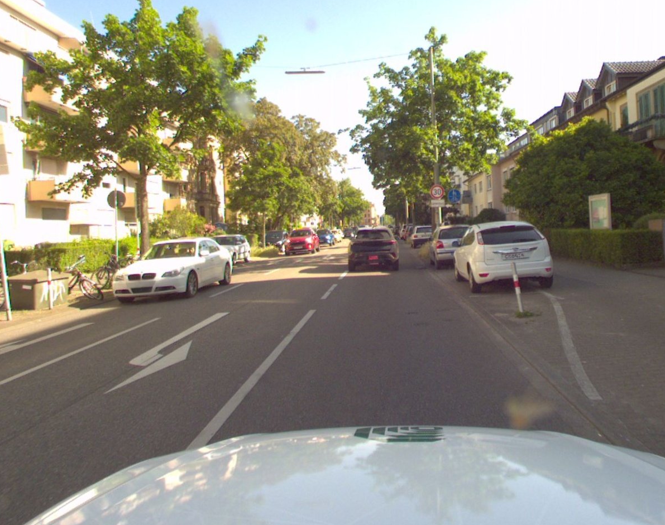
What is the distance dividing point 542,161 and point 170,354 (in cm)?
1737

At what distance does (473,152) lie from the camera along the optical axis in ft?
88.4

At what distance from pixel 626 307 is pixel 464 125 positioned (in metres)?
18.4

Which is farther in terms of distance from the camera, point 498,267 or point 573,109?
point 573,109

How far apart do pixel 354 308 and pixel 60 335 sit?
4.91 meters

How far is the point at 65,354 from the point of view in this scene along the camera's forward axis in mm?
7846

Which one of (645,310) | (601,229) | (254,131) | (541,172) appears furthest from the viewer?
(254,131)

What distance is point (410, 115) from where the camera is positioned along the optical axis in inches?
1035

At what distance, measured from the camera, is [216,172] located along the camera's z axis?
213 ft

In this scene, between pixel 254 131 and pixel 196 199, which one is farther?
pixel 196 199

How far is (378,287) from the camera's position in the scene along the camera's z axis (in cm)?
1366

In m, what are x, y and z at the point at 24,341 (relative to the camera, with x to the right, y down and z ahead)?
(-4.83, 1.20, 9.41)

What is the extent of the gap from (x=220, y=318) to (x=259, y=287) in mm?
5134

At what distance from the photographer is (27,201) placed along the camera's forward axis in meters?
31.8

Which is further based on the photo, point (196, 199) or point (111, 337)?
point (196, 199)

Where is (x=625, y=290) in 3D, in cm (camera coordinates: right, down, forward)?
(545, 52, 952)

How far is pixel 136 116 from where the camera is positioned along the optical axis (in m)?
17.3

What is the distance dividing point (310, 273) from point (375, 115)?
11397mm

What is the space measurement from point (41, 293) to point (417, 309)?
9.04 meters

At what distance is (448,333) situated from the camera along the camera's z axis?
740cm

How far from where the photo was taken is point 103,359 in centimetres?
730

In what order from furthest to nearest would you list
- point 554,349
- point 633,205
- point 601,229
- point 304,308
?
point 633,205 → point 601,229 → point 304,308 → point 554,349

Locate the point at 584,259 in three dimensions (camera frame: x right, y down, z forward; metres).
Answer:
(7.68, -0.09, 15.65)
